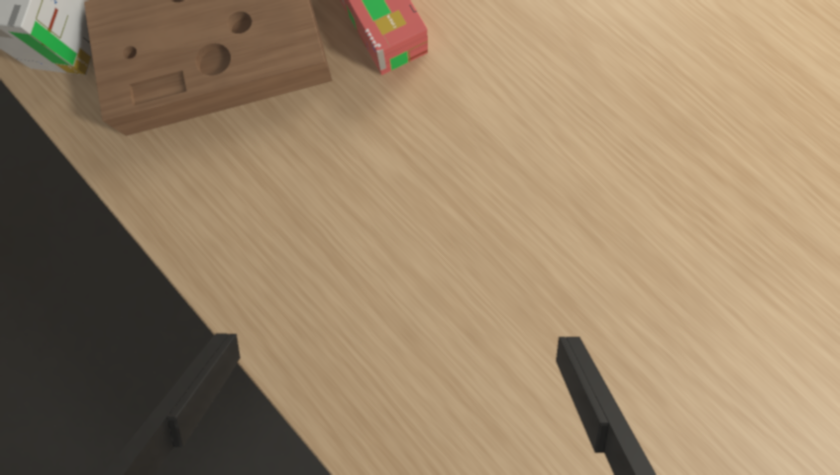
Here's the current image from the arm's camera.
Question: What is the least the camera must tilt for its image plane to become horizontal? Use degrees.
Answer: 11°

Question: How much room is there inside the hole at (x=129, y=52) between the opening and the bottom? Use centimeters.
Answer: 0.8 centimeters

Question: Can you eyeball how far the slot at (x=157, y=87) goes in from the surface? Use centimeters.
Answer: 0.5 centimeters

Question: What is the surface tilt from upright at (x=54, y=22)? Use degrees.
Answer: 0°

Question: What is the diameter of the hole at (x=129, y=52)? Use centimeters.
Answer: 1.4 centimeters

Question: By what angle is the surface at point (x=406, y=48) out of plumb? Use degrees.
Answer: 0°

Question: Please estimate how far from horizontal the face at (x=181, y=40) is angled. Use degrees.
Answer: 0°

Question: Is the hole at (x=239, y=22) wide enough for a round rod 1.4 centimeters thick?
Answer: yep

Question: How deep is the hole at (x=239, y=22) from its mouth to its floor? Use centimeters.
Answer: 1.2 centimeters

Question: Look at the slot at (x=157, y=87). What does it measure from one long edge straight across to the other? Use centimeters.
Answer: 2.3 centimeters

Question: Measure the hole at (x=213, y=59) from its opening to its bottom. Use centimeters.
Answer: 0.9 centimeters

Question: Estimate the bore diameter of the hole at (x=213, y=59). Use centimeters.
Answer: 3.5 centimeters

